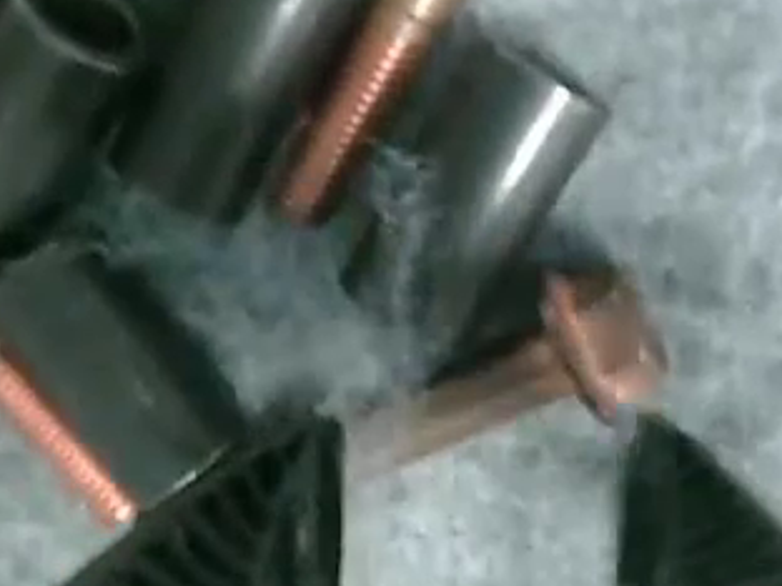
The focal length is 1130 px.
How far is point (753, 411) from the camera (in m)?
0.135
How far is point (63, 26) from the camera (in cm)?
12.9
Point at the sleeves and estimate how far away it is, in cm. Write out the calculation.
Pixel: (241, 63)
Endpoints: (182, 40), (310, 104)
Apparent size = √((310 - 182)² + (104 - 40)²) = 143 px
Actual size ≈ 1.6 cm
Distance = focal length × actual size / apparent size = 1130 × 1.6 / 143 = 12.6 cm
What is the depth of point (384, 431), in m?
0.139
